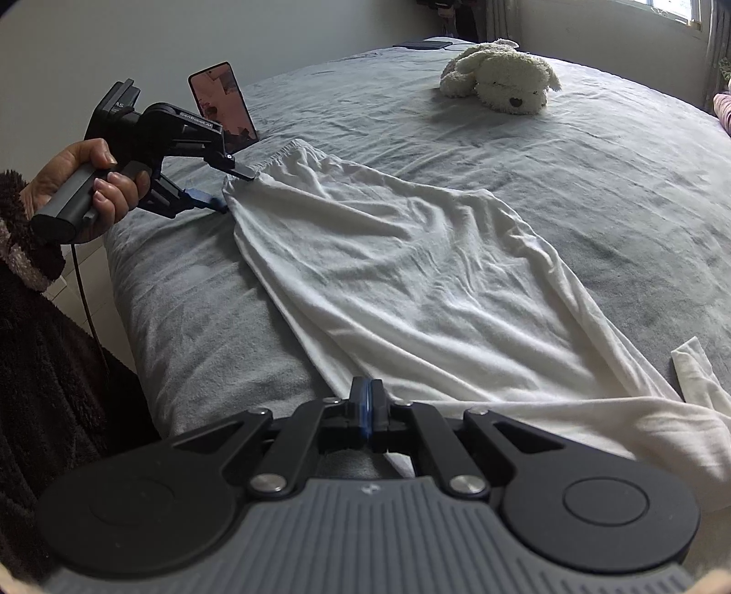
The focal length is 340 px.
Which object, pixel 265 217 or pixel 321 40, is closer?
pixel 265 217

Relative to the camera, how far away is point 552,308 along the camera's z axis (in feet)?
0.620

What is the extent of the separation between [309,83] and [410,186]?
0.742 meters

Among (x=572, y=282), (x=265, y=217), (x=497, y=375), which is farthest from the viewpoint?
(x=265, y=217)

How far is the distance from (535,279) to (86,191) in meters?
0.341

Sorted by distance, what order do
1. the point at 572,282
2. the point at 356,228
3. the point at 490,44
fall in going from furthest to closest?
the point at 490,44, the point at 356,228, the point at 572,282

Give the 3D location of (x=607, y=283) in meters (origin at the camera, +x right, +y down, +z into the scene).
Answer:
(0.173, -0.014, 0.201)

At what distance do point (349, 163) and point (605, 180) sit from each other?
0.950ft

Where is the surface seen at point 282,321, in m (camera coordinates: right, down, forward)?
(-0.055, 0.012, 0.214)

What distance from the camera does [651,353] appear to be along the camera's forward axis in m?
0.156

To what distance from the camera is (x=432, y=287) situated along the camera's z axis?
21.5cm

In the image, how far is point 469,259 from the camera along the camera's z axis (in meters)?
0.226

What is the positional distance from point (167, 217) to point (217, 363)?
0.226 meters

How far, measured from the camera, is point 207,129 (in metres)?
0.257

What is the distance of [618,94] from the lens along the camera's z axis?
0.603 metres

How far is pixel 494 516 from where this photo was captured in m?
0.044

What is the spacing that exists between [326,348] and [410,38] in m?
2.583

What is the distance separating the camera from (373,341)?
0.185m

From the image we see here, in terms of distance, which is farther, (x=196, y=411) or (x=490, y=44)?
(x=490, y=44)

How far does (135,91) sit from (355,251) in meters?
0.284

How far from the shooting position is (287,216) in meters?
0.295

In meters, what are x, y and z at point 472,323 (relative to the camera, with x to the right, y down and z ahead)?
(0.061, 0.012, 0.191)

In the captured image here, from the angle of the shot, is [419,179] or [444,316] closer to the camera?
[444,316]
